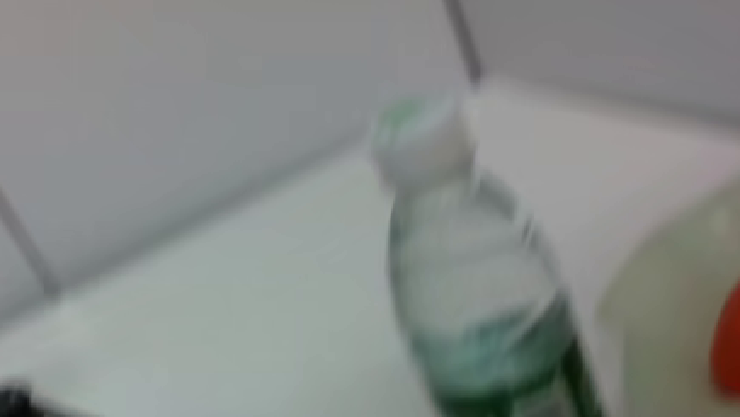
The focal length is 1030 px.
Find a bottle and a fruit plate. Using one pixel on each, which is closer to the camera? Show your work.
Bottle: pixel (483, 312), depth ≈ 34.9 cm
Fruit plate: pixel (664, 300), depth ≈ 43.7 cm
Comparison: 34.9 < 43.7
Closer: bottle
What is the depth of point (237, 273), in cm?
76.1
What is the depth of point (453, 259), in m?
0.35
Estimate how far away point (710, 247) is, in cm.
45.4
